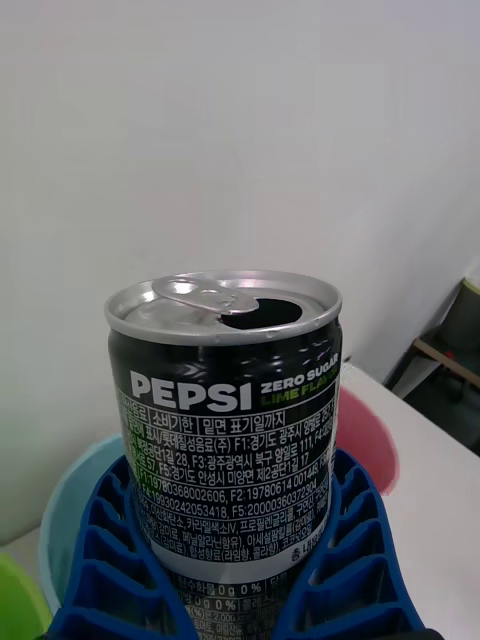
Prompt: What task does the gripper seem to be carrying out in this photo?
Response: Picking up or moving a drink can

Prompt: Looking from the camera, how much further away is the pink bin at (366, 441) than the spot at (62, 257)? [cm]
Response: 12.2 cm

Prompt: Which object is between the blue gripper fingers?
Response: An opened black Pepsi Zero Sugar can

Prompt: From this vantage point, how far off is the spot at (457, 327)? [cm]
Response: 149.6 cm

Prompt: Of the spot at (367, 250) and the spot at (294, 9), which is a longer way from the camera?
Response: the spot at (367, 250)

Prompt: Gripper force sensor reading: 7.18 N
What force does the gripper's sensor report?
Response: 7.18 N

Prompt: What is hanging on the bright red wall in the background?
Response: Nothing; the wall is white, not red

Prompt: Check whether the distance from the camera to the spot at (140, 88) is below 20 cm.
Response: no

